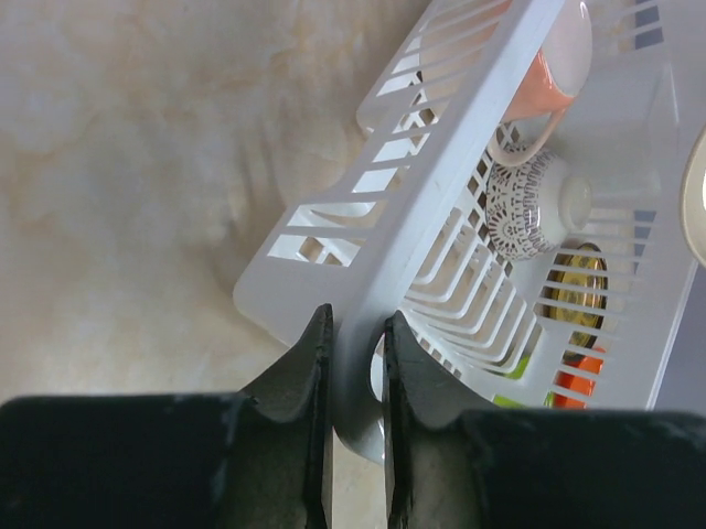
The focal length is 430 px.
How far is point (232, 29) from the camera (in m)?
0.232
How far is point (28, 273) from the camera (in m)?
0.188
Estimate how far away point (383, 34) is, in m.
0.298
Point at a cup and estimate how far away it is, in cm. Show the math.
Position in the image: (537, 204)
Edge pixels: (486, 221), (588, 184)
Apparent size = √((588 − 486)² + (221 − 184)²) = 109 px
Physical size ≈ 10.2 cm
Depth = focal length × physical size ÷ apparent size = 430 × 10.2 ÷ 109 = 40.2 cm
